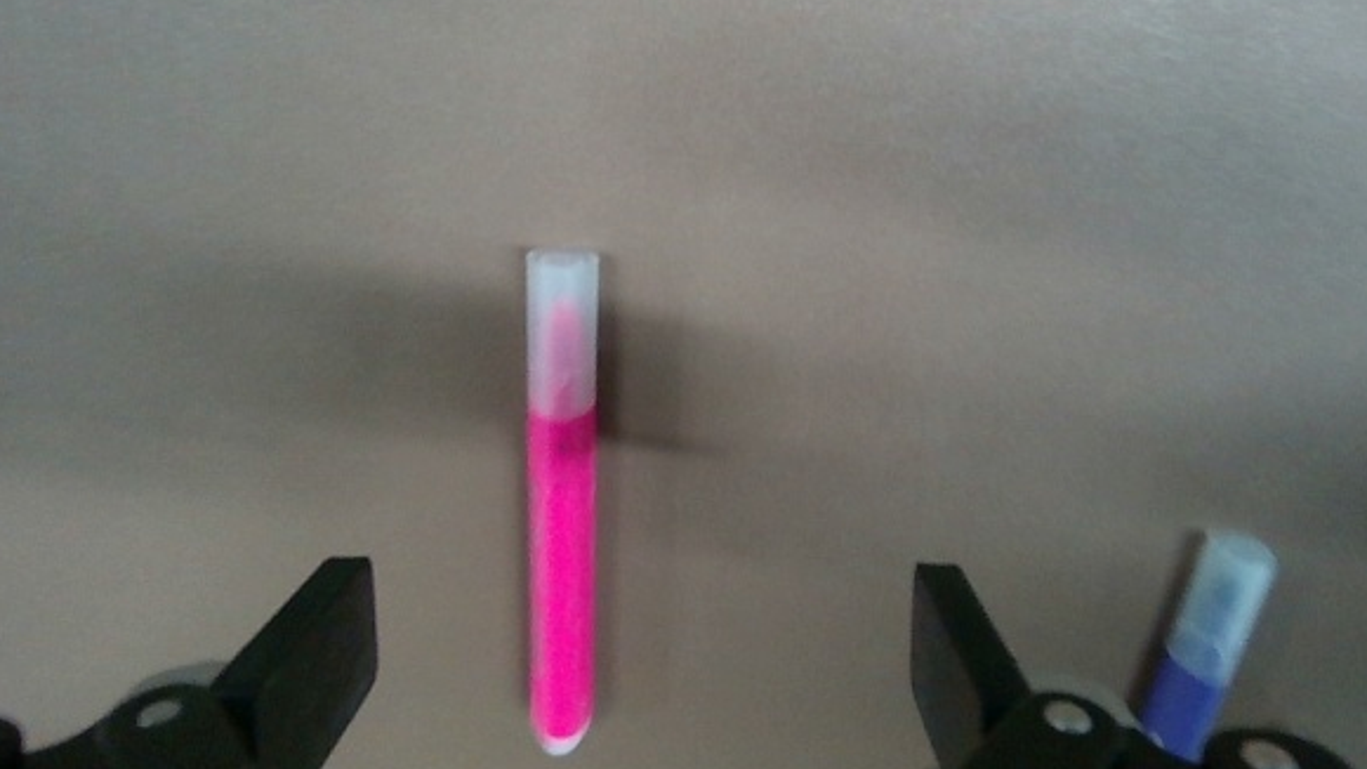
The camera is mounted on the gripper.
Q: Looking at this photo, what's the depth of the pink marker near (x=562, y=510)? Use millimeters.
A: The pink marker near (x=562, y=510) has a depth from the camera of 213 mm.
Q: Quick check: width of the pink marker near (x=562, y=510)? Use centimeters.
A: The true width of the pink marker near (x=562, y=510) is 1.6 cm.
